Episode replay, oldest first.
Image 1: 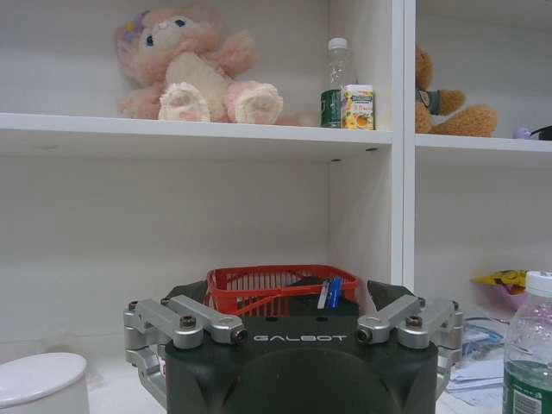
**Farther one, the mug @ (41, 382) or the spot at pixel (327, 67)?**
The spot at pixel (327, 67)

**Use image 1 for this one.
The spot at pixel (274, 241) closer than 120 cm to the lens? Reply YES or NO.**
YES

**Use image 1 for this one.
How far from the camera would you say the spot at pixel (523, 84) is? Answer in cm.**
82.3 cm

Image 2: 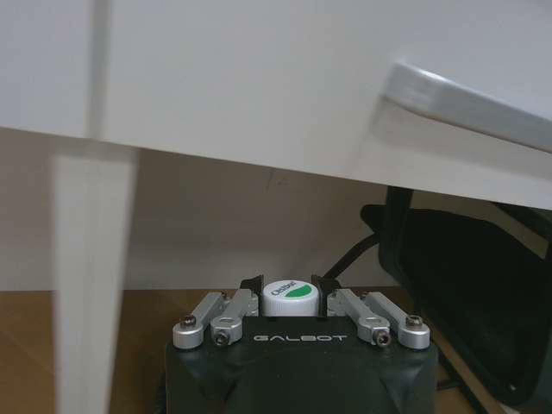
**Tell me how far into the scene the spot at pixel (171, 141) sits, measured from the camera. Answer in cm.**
17.4 cm

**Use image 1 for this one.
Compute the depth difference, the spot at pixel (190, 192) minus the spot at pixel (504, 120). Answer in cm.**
-16.9 cm

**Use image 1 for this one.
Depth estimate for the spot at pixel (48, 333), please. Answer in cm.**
59.4 cm

